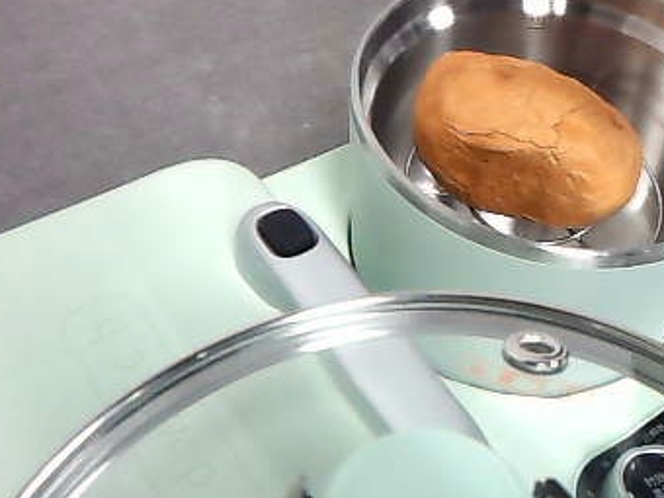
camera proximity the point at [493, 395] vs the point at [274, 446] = the point at [274, 446]
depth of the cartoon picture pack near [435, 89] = not in this picture
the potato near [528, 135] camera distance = 326 mm
